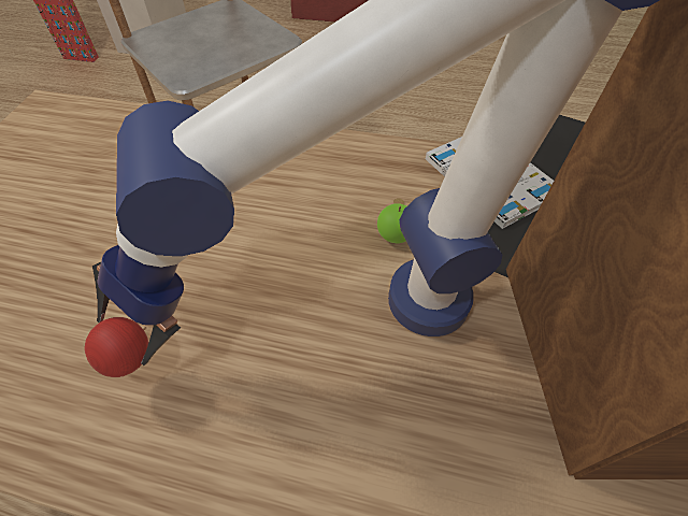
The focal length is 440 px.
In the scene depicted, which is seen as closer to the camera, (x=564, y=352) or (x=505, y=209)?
(x=564, y=352)

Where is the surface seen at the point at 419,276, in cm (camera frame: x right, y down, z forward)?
(9.1, 2.3, 54.4)

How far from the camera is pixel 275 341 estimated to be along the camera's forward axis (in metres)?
0.58

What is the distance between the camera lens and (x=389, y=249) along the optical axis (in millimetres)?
680

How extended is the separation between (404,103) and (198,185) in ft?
5.78

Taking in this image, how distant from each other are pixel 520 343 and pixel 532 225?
0.15 metres

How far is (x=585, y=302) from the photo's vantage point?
462mm

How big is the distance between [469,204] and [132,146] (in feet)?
0.98

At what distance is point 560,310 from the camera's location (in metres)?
0.51

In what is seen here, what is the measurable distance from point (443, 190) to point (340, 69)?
20.3cm

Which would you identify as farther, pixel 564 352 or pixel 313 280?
pixel 313 280

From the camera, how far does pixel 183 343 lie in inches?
22.84

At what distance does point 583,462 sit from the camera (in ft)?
1.54

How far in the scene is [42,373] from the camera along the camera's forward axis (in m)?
0.55

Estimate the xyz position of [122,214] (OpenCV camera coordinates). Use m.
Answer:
(-0.155, -0.030, 0.299)

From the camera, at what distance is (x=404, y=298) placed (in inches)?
23.18

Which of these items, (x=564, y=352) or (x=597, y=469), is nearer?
(x=597, y=469)

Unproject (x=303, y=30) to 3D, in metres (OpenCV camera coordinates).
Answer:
(-0.214, -1.184, 2.289)

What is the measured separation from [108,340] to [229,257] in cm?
24.3

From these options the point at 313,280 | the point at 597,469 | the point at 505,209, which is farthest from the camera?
the point at 505,209

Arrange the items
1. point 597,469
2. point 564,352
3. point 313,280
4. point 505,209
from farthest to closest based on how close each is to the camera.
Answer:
point 505,209 → point 313,280 → point 564,352 → point 597,469

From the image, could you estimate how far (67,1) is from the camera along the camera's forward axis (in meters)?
1.88

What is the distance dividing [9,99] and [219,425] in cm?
217.3
